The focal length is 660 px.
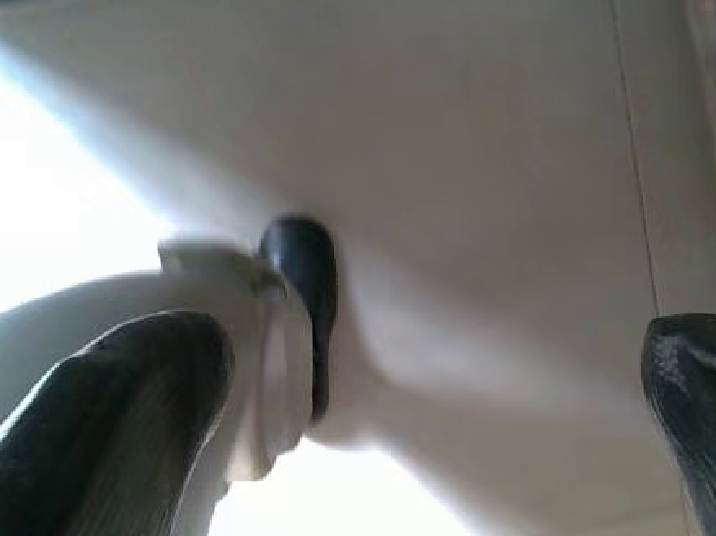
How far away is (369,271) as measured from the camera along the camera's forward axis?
61.0cm

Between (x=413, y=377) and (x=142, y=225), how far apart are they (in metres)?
0.286

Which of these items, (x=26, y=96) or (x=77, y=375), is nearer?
(x=77, y=375)

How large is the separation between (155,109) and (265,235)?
144 millimetres

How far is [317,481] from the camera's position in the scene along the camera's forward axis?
63.3 centimetres

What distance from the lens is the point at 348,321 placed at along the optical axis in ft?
2.020

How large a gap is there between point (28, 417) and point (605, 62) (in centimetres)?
60.9

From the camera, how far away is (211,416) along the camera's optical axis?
10.3cm

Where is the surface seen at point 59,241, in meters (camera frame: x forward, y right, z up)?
(0.608, -0.269, 0.023)

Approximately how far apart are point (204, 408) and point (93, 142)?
555 millimetres

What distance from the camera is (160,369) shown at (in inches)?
3.19

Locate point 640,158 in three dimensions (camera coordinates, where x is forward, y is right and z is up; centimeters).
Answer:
(59.4, 26.1, 10.1)

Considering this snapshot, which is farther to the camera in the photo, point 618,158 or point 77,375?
point 618,158

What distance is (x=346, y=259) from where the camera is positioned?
0.609 m

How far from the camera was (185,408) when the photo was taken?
3.48 inches

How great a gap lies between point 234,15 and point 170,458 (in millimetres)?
558

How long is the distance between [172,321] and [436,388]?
543 mm

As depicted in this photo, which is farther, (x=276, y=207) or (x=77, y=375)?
(x=276, y=207)

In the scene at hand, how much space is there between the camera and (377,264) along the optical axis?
609 mm

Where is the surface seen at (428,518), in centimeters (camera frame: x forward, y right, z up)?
(63.7, 7.0, -24.9)

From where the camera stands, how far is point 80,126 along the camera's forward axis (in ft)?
1.942
